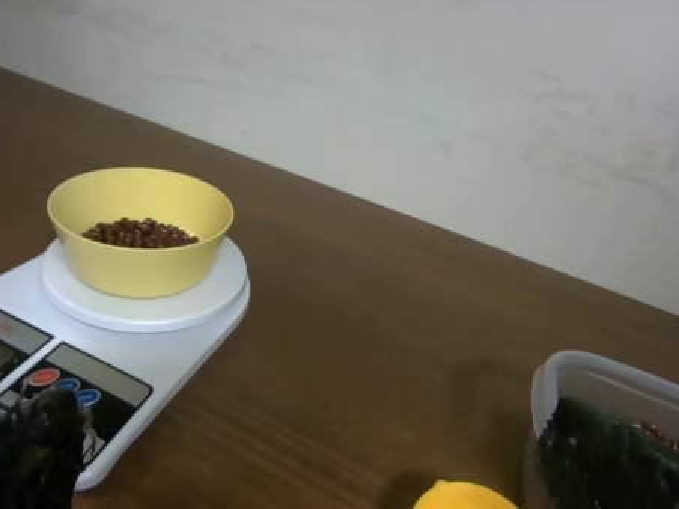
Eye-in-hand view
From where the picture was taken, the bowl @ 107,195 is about 36.7 cm away.
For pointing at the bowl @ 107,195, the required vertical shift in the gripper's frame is down.
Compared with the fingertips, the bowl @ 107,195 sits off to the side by 16.2 cm to the left.
